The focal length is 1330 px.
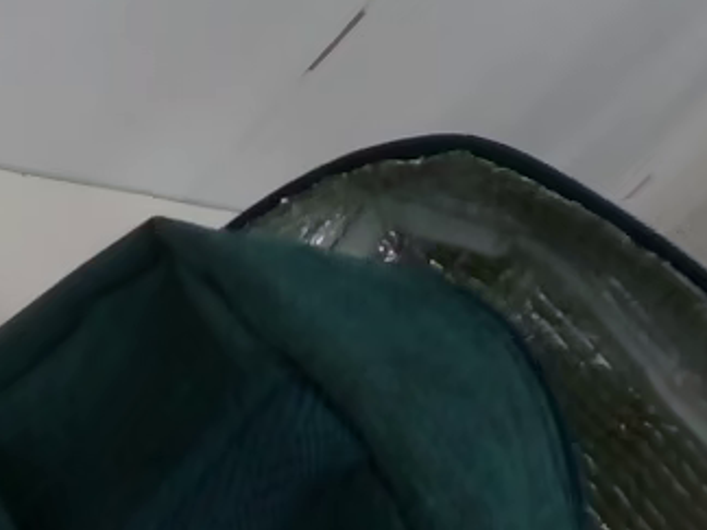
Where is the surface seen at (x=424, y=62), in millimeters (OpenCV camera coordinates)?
(42, -122, 802)

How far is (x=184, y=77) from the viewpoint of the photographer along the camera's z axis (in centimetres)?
63.4

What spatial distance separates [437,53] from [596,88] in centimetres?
29.0

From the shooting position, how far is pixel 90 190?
658mm

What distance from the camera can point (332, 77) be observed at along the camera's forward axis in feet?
2.42

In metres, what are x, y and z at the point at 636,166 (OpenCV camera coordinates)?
(0.274, -0.097, 1.339)

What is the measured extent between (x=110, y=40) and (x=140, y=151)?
106 millimetres

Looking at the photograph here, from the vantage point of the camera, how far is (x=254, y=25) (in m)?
0.64

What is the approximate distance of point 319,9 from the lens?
2.190 ft

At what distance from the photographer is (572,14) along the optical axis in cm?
89.8

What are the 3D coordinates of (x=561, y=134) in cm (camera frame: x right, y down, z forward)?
(16.6, -10.6, 109.0)

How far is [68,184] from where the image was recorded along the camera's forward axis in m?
0.64

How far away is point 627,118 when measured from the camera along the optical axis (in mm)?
1181

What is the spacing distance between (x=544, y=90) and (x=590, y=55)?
0.04 meters

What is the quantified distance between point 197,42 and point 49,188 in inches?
3.93

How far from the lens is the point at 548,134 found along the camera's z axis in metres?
1.07
